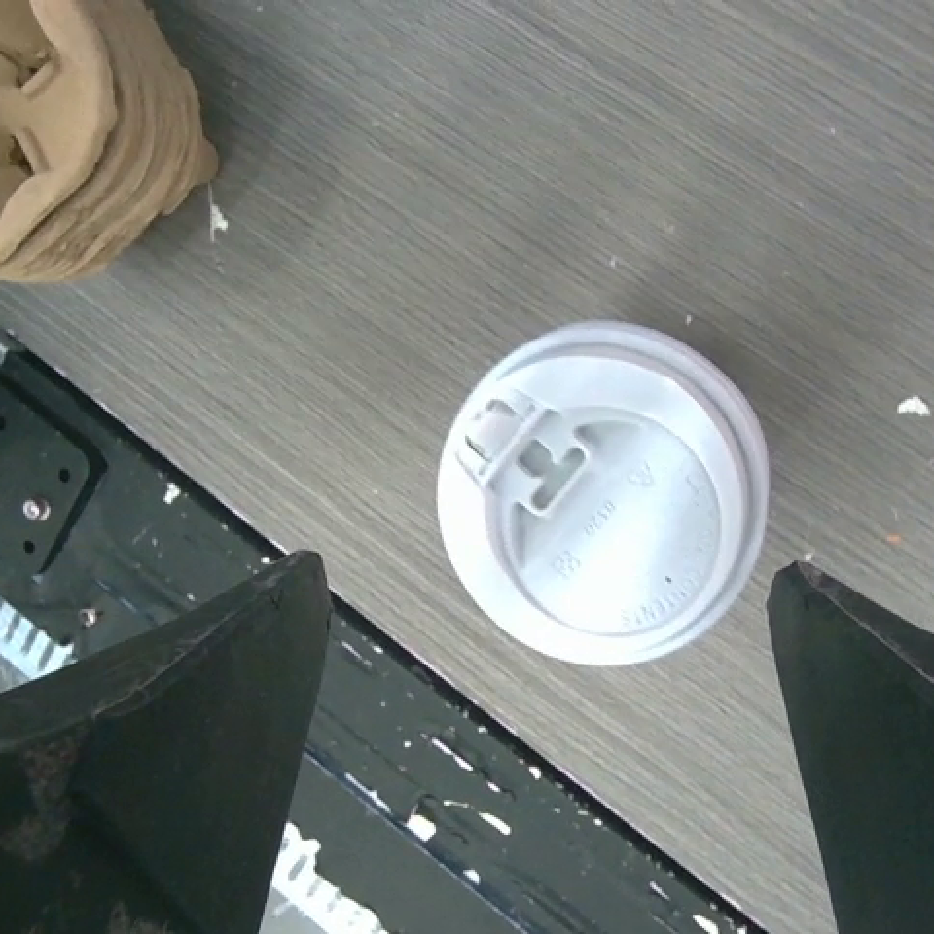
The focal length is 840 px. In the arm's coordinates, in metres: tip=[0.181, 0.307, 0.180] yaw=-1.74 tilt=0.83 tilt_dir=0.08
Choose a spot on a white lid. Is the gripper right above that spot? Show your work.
White lid: pixel (606, 456)
Where the gripper would land: (619, 529)
Offset right in the picture ≈ -0.003 m
Offset up in the picture ≈ 0.019 m
Picture right, in the arm's axes = (cos(yaw), sin(yaw)) = (cos(-1.74), sin(-1.74)) = (-0.168, -0.986)
Picture up, in the arm's axes = (-sin(yaw), cos(yaw)) = (0.986, -0.168)
Move = offset right × picture right + offset up × picture up = -0.003 × (-0.168, -0.986) + 0.019 × (0.986, -0.168) = (0.019, 0.000) m
Target = tip + move = (0.181, 0.307) + (0.019, 0.000) = (0.200, 0.307) m
Distance to move = √(0.019² + 0.000²) = 0.019 m
Lined up (within 0.02 m)? 0.019 < 0.02, so yes
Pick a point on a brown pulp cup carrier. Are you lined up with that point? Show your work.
Brown pulp cup carrier: pixel (20, 125)
Where the gripper would land: (619, 529)
Offset right in the picture ≈ -0.242 m
Offset up in the picture ≈ 0.139 m
Picture right, in the arm's axes = (cos(yaw), sin(yaw)) = (cos(-1.74), sin(-1.74)) = (-0.168, -0.986)
Picture up, in the arm's axes = (-sin(yaw), cos(yaw)) = (0.986, -0.168)
Move = offset right × picture right + offset up × picture up = -0.242 × (-0.168, -0.986) + 0.139 × (0.986, -0.168) = (0.178, 0.215) m
Target = tip + move = (0.181, 0.307) + (0.178, 0.215) = (0.359, 0.522) m
Distance to move = √(0.178² + 0.215²) = 0.279 m
Lined up (within 0.02 m)? 0.279 ≥ 0.02, so no
